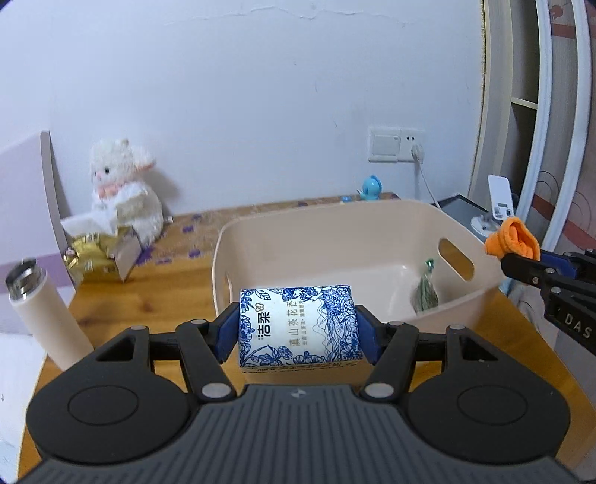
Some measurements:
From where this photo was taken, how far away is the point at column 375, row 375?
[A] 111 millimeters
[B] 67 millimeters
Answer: [B]
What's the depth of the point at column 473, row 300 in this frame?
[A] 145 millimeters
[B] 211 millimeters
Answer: [B]
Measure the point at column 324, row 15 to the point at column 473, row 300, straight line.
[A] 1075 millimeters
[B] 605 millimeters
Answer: [B]
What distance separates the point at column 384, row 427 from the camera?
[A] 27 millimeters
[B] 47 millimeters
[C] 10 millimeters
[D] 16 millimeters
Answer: [B]
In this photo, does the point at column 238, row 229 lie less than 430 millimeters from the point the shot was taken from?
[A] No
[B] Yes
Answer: [B]
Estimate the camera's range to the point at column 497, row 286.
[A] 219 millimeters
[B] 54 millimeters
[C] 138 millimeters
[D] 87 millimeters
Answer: [A]
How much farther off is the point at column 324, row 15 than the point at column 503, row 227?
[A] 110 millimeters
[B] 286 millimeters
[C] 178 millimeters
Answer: [B]
